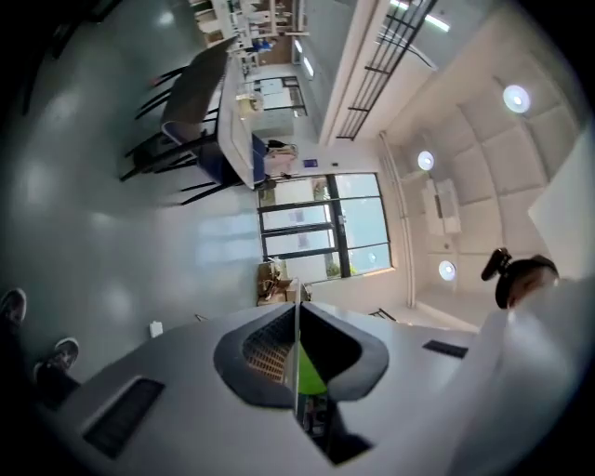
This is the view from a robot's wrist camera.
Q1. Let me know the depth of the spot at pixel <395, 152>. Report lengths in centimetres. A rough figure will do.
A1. ~422 centimetres

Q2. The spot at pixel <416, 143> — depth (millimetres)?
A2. ~3573 millimetres

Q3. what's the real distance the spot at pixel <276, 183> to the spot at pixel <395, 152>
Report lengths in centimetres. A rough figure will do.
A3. ~459 centimetres

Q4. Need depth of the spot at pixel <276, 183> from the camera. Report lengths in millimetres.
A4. ~4106 millimetres

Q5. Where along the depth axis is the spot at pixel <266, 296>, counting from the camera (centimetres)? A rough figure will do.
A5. ~323 centimetres

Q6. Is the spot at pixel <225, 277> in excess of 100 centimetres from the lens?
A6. yes

